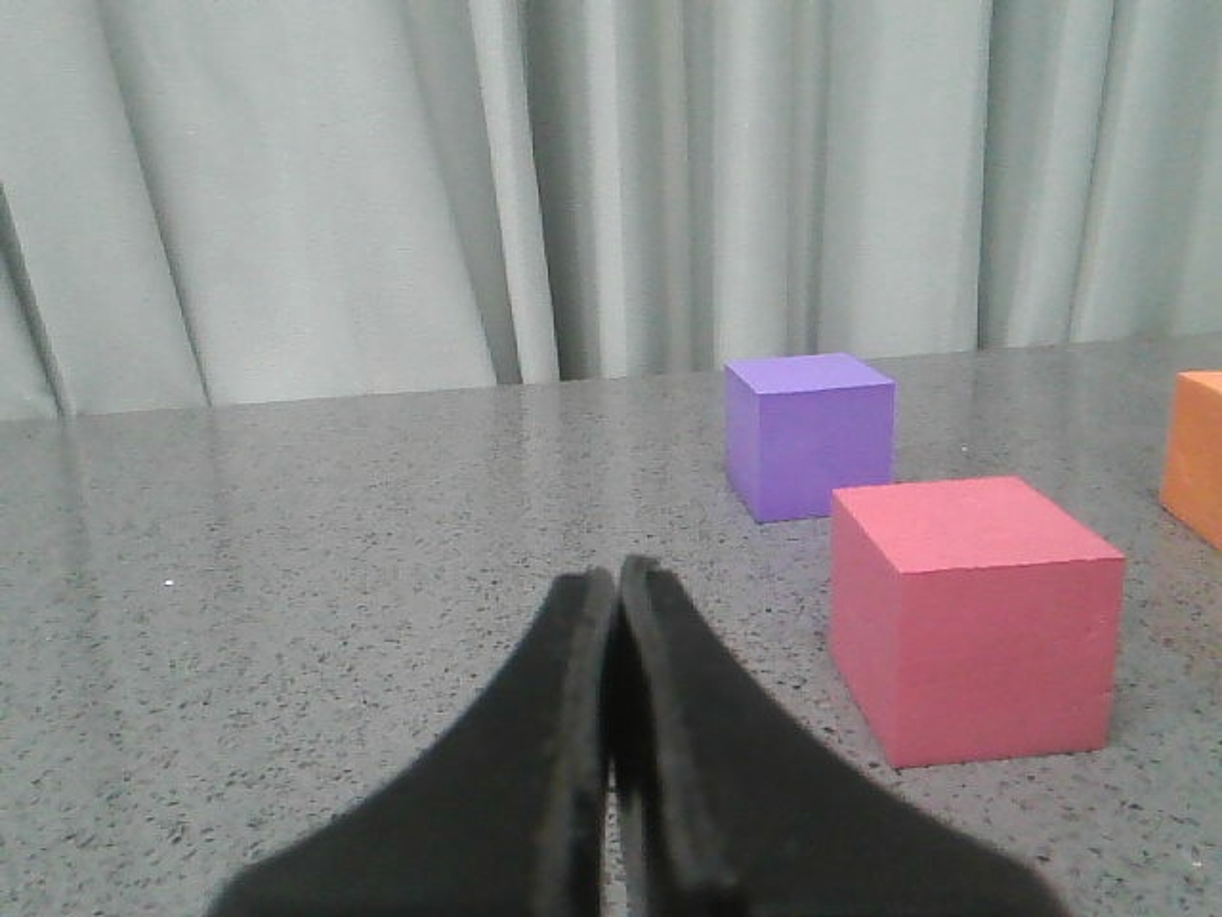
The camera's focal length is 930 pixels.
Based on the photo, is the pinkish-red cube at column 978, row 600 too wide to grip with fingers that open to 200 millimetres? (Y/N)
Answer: N
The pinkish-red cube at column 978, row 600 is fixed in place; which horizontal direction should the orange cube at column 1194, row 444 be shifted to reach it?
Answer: Left
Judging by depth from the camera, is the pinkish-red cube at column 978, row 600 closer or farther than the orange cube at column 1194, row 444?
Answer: Closer
